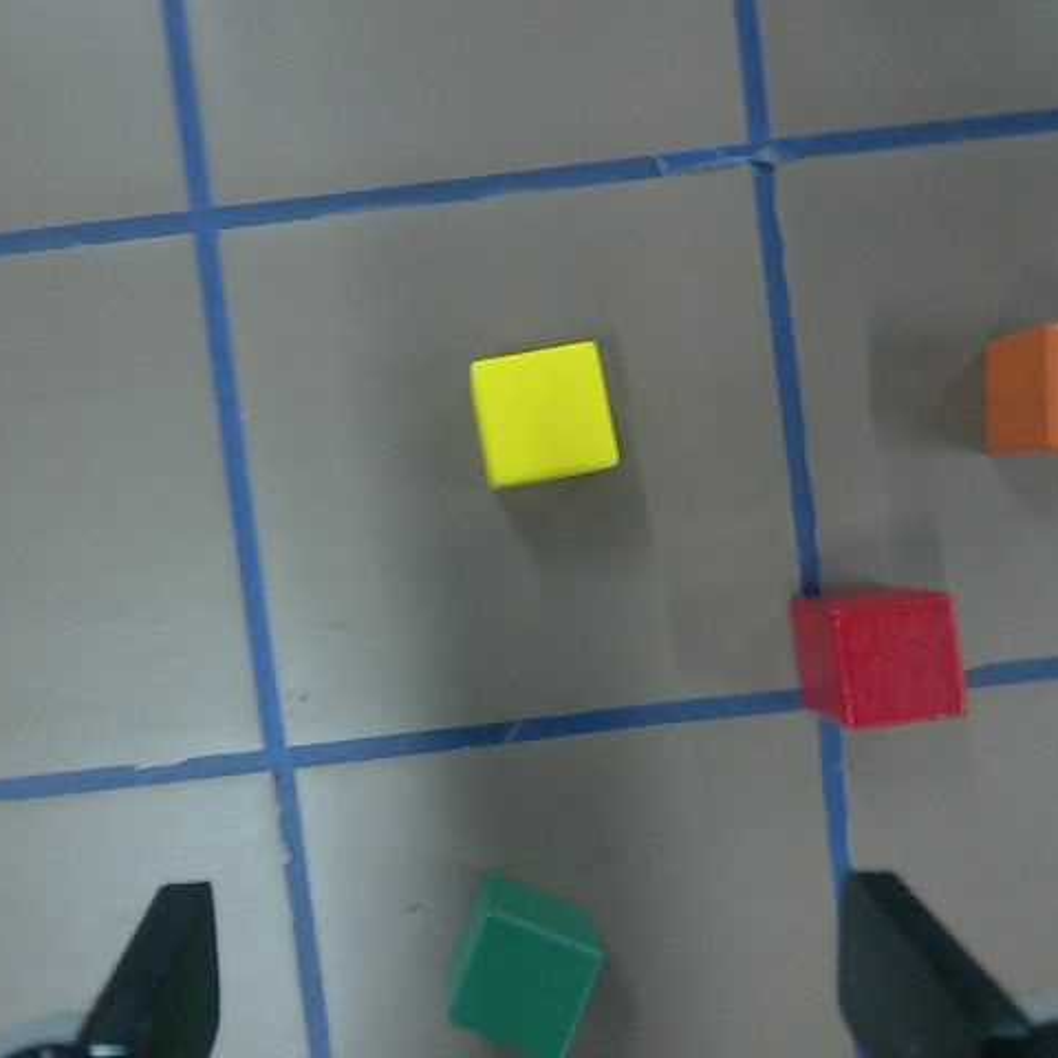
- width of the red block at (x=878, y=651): 6 centimetres
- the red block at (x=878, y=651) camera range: 40 centimetres
